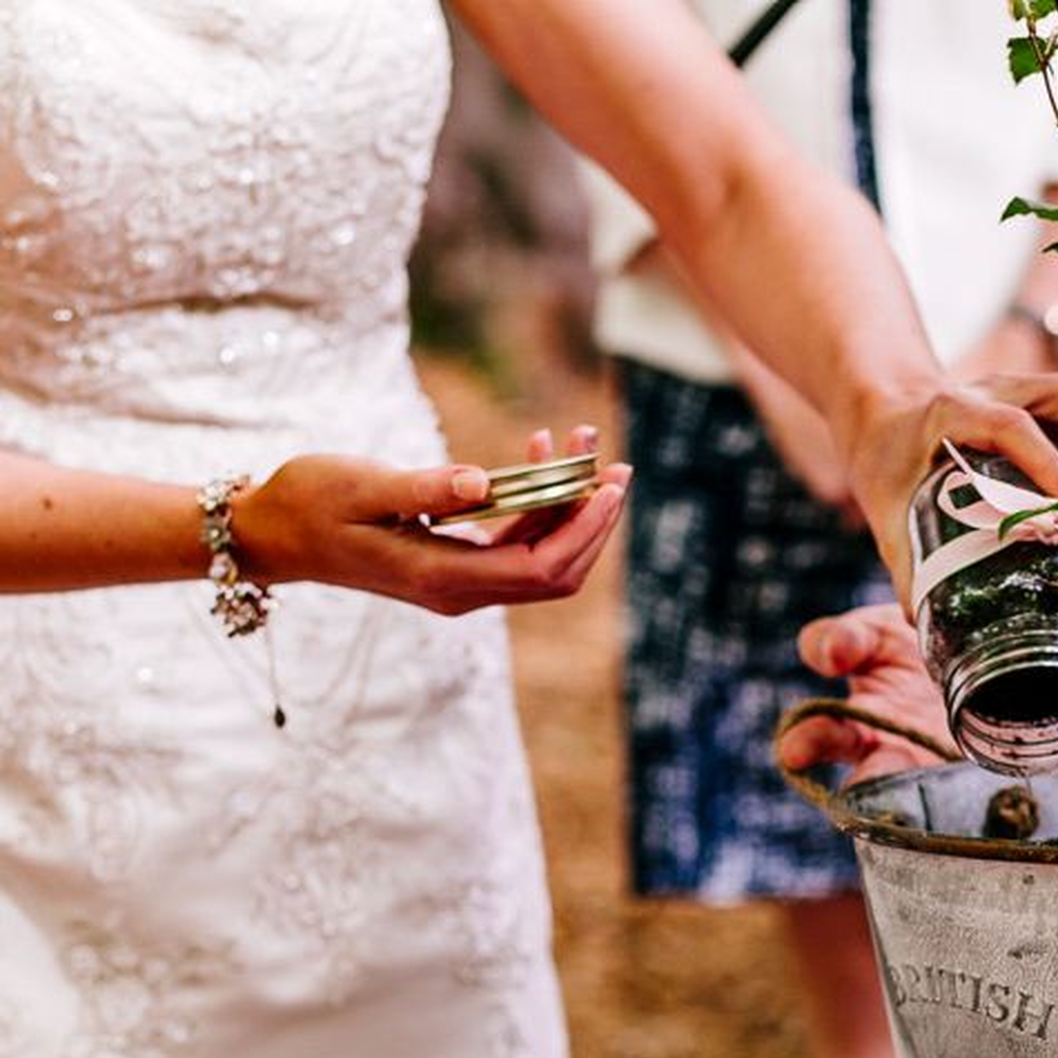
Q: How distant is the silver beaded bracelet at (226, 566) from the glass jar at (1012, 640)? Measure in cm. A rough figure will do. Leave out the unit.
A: 39
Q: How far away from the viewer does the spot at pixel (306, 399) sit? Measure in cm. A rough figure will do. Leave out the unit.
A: 190
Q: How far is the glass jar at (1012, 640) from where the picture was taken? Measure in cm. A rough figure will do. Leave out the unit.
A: 150
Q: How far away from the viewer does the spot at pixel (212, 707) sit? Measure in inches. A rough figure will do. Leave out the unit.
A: 73
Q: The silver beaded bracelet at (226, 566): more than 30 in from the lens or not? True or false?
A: True
